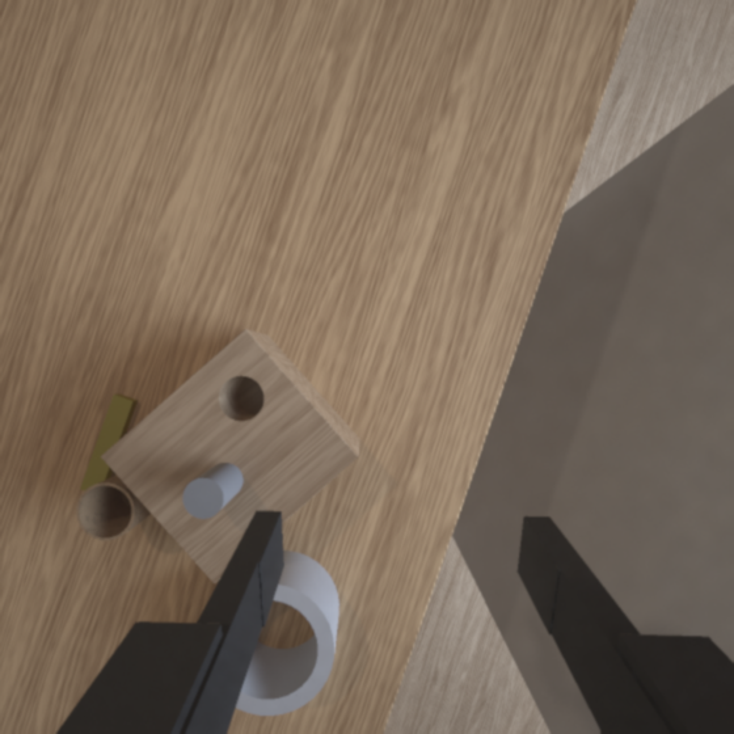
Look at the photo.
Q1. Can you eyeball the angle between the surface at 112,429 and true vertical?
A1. about 90 deg

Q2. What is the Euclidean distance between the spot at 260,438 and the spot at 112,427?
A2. about 6 inches

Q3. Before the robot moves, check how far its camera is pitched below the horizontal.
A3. about 89 deg

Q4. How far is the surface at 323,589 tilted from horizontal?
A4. about 90 deg

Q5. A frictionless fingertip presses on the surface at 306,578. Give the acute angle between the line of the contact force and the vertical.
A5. about 90 deg

